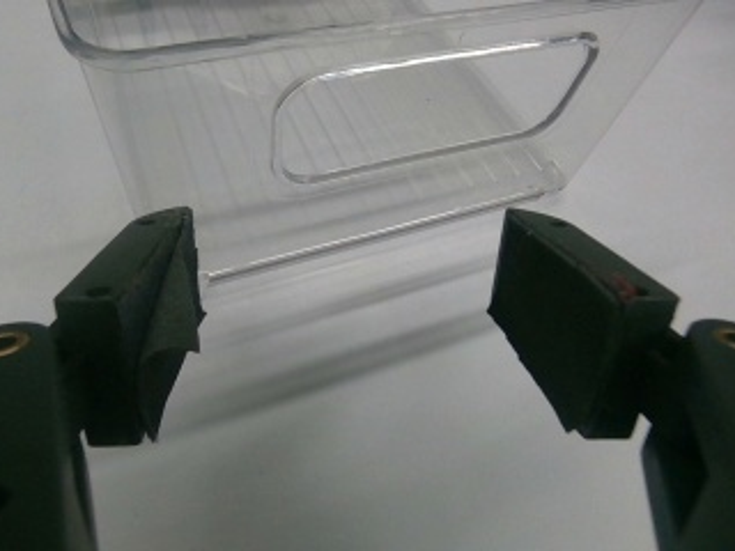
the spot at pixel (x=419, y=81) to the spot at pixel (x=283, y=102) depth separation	117 mm
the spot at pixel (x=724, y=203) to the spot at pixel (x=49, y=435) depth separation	157 mm
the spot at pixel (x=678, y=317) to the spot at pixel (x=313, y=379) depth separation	35 mm
